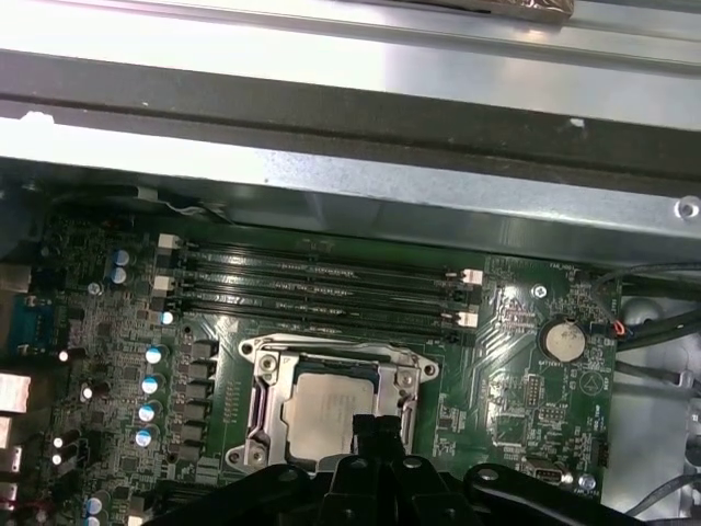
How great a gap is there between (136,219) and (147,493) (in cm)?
13.5

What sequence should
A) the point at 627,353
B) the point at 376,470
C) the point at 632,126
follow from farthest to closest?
1. the point at 627,353
2. the point at 376,470
3. the point at 632,126

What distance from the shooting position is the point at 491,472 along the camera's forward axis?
0.108 metres

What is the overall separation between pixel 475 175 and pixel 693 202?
0.128 feet

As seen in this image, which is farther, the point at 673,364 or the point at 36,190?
the point at 673,364

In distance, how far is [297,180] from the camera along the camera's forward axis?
0.075m

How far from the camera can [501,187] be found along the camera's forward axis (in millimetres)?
76

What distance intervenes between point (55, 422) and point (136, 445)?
0.142 ft

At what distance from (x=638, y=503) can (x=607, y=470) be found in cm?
2.5

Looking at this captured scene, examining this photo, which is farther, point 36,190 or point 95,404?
point 95,404

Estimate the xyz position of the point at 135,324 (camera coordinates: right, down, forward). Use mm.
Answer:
(-110, 29, 223)

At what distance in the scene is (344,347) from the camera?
0.721ft

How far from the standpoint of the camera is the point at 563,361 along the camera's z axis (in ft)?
0.715

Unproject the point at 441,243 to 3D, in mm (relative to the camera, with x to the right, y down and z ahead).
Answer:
(46, -12, 212)

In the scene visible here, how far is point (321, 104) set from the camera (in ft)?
0.245

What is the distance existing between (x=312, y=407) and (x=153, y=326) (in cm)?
9.2

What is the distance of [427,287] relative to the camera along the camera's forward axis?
8.74 inches

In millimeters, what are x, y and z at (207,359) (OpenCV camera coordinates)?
(-72, 47, 221)

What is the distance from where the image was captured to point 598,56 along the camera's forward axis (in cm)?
25.6

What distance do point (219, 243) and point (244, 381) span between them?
7.2 centimetres

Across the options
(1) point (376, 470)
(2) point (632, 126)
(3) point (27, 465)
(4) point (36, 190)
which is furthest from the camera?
(3) point (27, 465)

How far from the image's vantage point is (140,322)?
223 millimetres

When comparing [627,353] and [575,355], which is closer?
[575,355]
